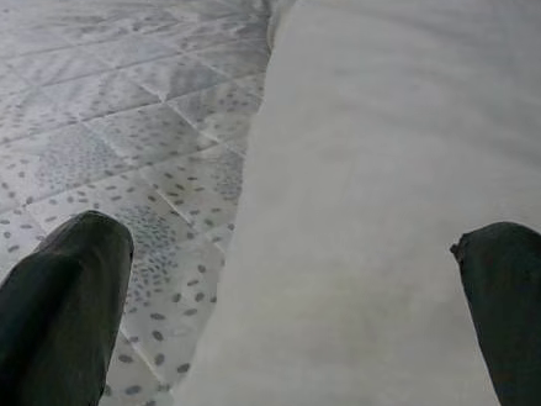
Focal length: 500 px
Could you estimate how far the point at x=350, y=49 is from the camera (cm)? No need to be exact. Maybe 30 centimetres.
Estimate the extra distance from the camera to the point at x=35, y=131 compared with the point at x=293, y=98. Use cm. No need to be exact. 19 centimetres farther.
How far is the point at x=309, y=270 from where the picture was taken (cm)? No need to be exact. Maybe 19 centimetres.
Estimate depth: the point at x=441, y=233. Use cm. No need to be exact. It's 18 centimetres away.
